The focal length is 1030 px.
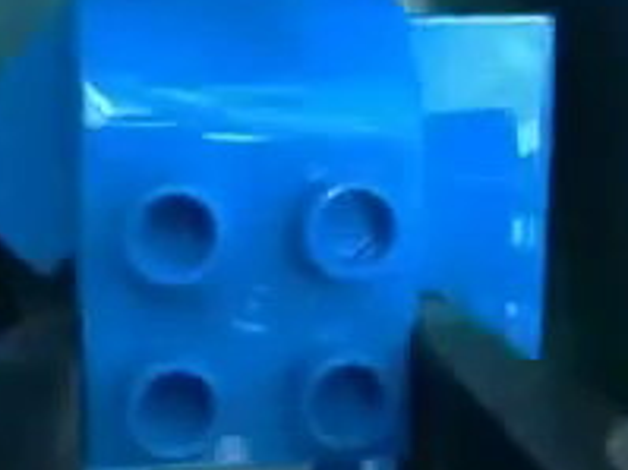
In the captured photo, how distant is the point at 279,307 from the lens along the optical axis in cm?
9.4

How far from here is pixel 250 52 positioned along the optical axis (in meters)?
0.093

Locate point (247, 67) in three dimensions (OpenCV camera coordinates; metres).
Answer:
(-0.006, -0.015, 0.091)

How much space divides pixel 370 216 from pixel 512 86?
0.084ft

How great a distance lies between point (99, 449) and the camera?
3.68 inches

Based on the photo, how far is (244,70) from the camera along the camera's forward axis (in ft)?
0.299

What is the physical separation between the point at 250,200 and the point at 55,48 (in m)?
0.034

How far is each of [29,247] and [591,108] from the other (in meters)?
0.066

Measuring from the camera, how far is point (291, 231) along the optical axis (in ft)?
0.302

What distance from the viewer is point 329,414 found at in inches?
3.77

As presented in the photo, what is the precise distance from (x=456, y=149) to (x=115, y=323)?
4.0 centimetres

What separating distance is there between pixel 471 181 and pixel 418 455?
0.030 metres

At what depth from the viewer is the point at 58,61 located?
109 millimetres

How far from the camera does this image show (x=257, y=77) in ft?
0.297

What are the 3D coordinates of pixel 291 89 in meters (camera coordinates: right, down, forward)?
(-0.002, -0.013, 0.090)

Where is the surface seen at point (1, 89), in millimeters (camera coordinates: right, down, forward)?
(-35, -16, 111)

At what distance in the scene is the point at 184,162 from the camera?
8.9cm
